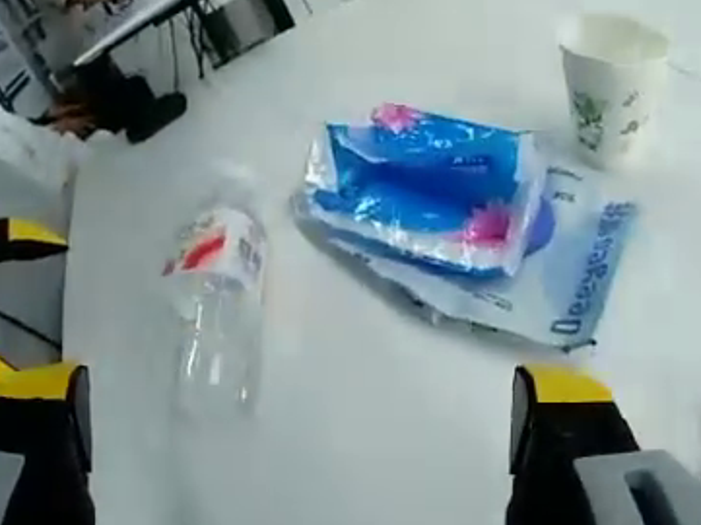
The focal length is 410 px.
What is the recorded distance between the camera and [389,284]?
0.760 feet

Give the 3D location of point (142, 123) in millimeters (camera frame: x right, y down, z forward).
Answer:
(-281, -183, 482)

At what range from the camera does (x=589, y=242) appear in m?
0.189

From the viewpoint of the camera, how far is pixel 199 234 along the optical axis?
0.222m

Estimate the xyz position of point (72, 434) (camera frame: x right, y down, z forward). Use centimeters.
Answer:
(-5.8, 4.1, 6.9)

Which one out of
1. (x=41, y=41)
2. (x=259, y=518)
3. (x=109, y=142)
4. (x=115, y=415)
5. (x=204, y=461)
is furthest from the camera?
(x=41, y=41)

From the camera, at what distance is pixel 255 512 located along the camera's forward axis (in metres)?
0.169

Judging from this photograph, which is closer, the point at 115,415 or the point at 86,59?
the point at 115,415

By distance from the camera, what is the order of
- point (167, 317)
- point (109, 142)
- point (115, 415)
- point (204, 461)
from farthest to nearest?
point (109, 142) → point (167, 317) → point (115, 415) → point (204, 461)

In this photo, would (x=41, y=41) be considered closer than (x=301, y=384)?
No

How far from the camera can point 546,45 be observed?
1.088 feet

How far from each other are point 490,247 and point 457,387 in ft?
0.230

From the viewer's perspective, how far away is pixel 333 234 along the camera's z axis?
0.249 m

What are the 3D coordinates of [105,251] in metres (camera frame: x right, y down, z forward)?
(-0.230, -0.002, 0.341)

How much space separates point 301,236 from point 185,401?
0.436 ft

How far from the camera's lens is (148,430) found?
211 mm

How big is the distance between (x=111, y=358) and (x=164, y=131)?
33.9 centimetres

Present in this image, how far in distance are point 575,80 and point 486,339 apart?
15.1 cm

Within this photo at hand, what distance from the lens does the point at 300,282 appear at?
0.830 feet

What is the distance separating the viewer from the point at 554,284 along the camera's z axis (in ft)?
0.605

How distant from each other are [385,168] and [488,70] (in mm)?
188

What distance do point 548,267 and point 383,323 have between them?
0.091 metres

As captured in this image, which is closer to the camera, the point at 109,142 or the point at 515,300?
the point at 515,300
